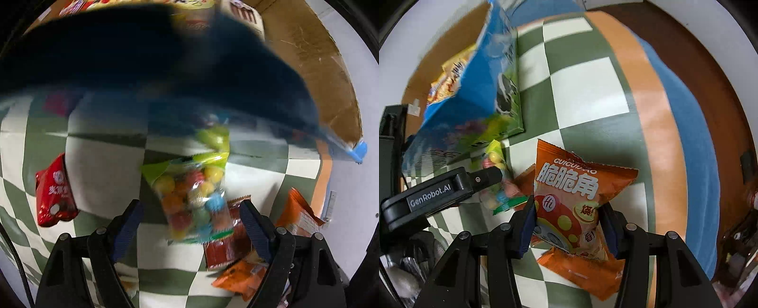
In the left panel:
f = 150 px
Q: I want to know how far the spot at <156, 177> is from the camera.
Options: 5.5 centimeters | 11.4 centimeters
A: 11.4 centimeters
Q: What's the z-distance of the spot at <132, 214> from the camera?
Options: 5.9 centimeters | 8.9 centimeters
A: 8.9 centimeters
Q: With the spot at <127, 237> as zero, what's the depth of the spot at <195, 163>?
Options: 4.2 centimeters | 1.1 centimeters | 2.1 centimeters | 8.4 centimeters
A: 4.2 centimeters
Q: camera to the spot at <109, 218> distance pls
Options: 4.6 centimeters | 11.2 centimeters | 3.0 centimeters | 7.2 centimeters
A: 11.2 centimeters
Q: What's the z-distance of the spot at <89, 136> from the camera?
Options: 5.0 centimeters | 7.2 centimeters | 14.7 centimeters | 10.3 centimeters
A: 10.3 centimeters
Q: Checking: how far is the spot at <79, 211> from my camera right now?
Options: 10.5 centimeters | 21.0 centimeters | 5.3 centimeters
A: 10.5 centimeters
